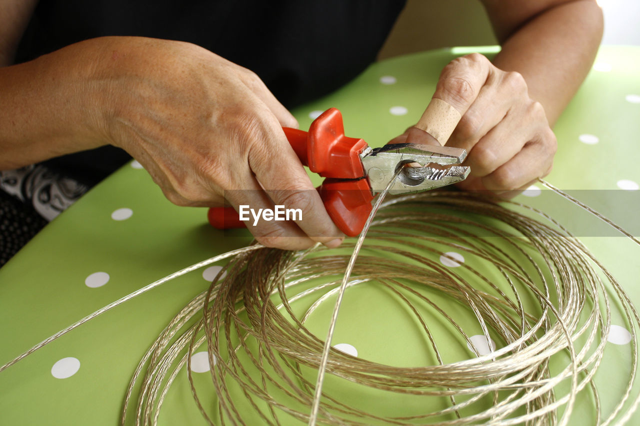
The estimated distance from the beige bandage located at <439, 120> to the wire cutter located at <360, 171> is 6.9 cm.
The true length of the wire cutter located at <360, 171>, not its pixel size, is 16.5 cm.
